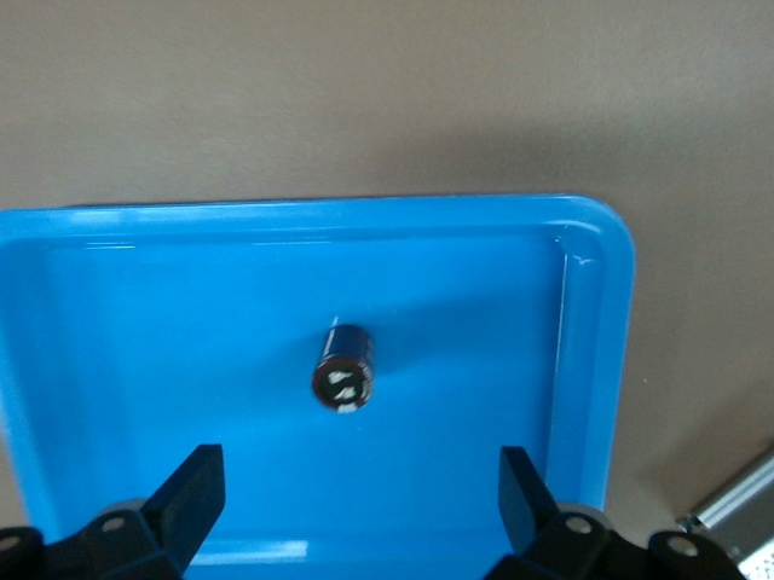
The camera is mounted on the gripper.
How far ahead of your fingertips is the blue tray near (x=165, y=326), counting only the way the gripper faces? 105 mm.
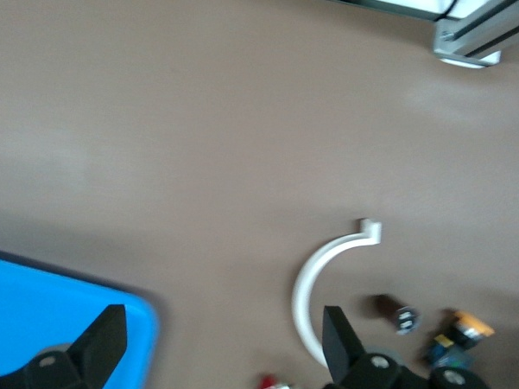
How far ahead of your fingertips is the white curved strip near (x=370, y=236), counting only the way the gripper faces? 217 mm.
